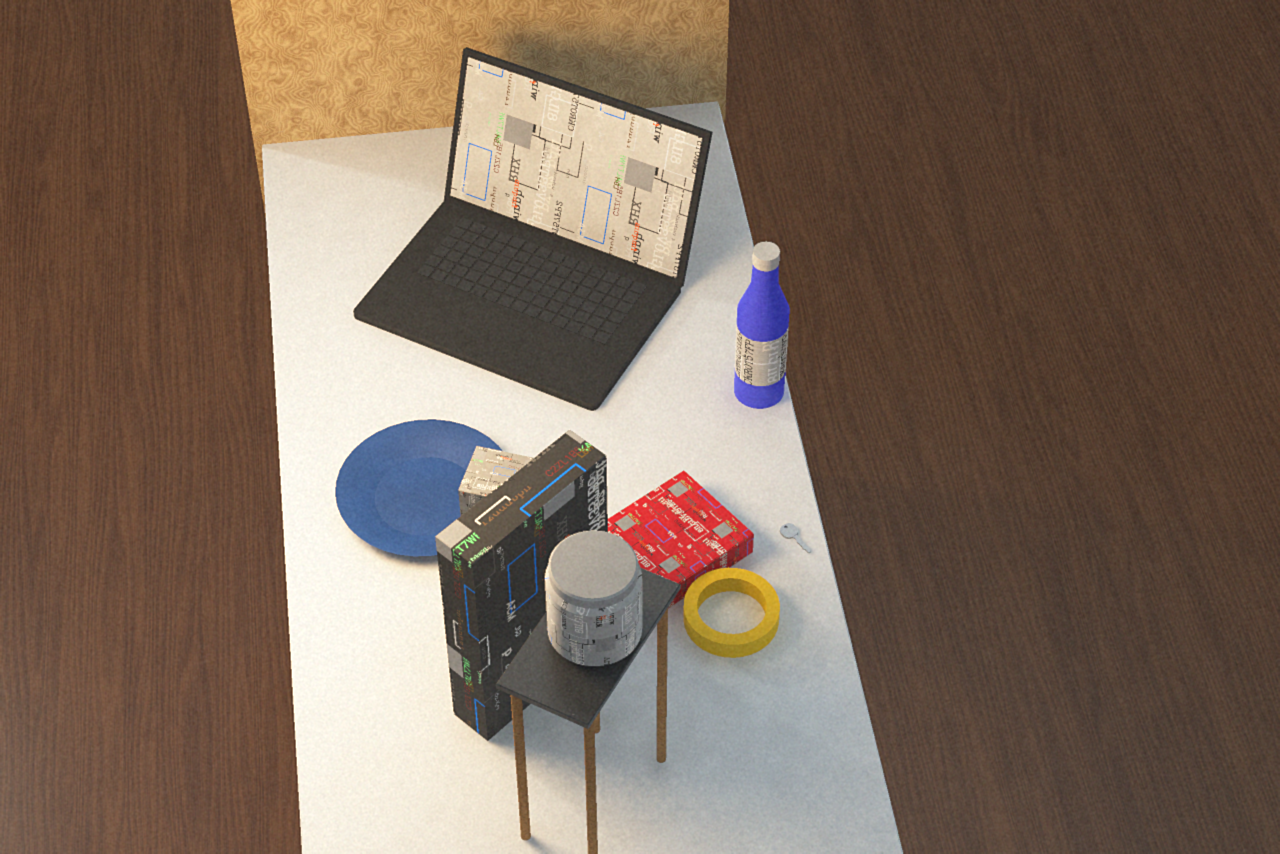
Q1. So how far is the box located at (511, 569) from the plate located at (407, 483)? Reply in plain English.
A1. The box located at (511, 569) and the plate located at (407, 483) sit about 0.42 m from each other.

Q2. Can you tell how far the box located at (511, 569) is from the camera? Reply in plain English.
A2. In this image, the depth of the box located at (511, 569) is roughly 2.39 m.

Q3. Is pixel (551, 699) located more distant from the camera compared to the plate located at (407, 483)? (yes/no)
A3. no

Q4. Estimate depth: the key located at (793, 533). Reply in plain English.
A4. Relative to the camera, the key located at (793, 533) sits at a depth of 2.74 m.

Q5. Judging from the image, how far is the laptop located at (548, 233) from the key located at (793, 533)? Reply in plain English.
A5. The vector from the laptop located at (548, 233) to the key located at (793, 533) has a length of 0.55 m.

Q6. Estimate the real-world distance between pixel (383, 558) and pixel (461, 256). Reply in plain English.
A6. A straight line from pixel (383, 558) to pixel (461, 256) would be 0.47 m long.

